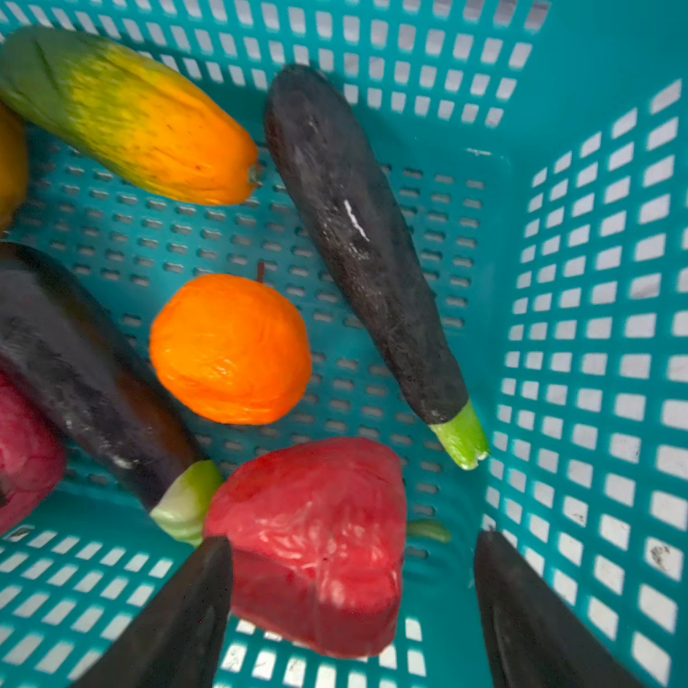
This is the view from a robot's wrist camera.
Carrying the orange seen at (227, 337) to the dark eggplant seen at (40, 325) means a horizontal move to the left in the frame.
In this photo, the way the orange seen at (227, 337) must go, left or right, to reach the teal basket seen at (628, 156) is right.
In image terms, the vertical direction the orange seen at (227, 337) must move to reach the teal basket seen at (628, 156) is up.
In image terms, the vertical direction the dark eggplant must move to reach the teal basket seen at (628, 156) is up.
